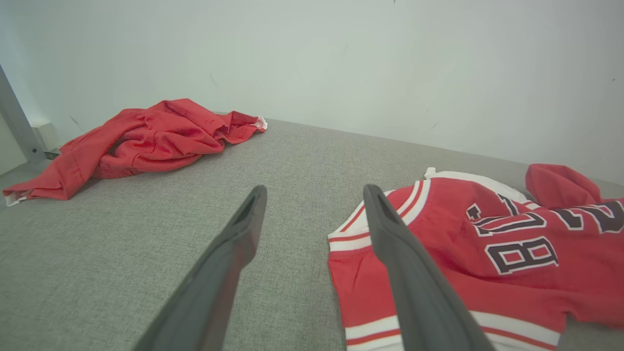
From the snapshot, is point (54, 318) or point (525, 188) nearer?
point (54, 318)

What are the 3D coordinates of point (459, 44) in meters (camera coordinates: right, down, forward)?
(0.338, -0.321, 0.523)

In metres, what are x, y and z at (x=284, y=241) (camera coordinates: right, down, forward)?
(-0.024, 0.052, 0.222)

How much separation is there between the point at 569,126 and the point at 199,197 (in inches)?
34.74

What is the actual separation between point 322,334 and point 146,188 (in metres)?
0.23

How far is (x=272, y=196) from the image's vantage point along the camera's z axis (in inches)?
10.56

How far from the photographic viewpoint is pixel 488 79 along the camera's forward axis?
55.3 cm

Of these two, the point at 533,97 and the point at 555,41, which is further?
the point at 533,97

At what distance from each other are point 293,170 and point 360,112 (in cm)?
38.9

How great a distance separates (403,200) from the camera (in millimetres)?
229

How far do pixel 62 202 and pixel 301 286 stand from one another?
26.3 cm

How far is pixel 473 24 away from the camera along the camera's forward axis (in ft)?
1.64

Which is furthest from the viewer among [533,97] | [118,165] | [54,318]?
[533,97]

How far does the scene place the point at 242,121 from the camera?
0.40 m

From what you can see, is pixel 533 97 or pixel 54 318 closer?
pixel 54 318

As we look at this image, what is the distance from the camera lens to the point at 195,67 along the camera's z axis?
0.60 meters

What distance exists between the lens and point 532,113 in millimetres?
581

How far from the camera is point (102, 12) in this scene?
545 millimetres

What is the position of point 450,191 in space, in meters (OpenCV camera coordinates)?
(0.132, 0.006, 0.221)

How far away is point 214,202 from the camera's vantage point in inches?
9.90

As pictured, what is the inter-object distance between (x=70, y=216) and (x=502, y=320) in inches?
15.04

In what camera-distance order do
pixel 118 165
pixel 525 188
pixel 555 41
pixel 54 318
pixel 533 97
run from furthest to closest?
pixel 533 97, pixel 555 41, pixel 525 188, pixel 118 165, pixel 54 318

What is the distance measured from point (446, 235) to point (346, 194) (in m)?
0.12
